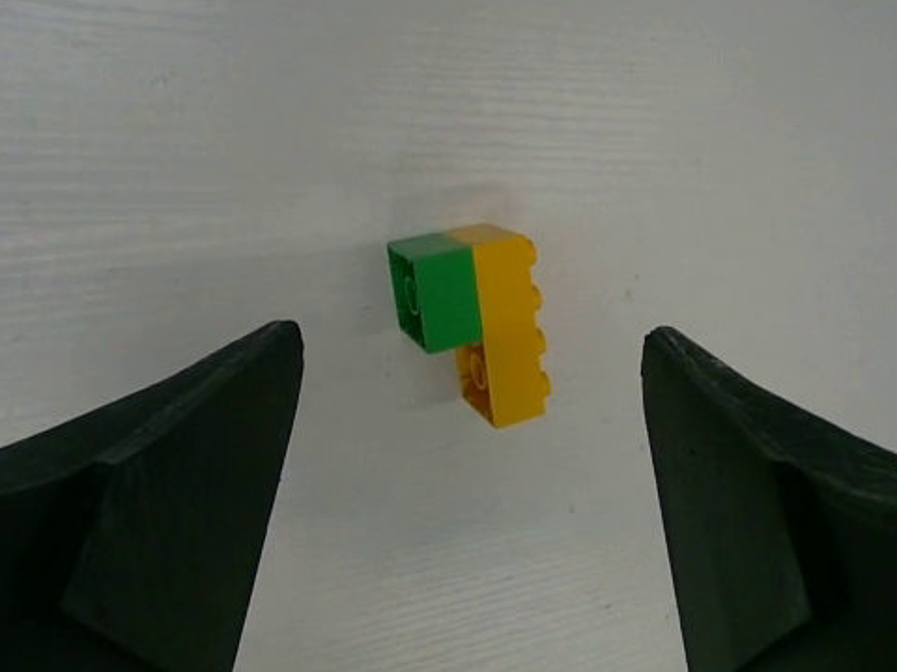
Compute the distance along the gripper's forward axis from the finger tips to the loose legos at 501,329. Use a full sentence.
Projected onto the approach axis, the distance from the fingertips to the loose legos at 501,329 comes to 5.0 cm.
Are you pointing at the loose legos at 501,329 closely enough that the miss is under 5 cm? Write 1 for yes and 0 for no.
0
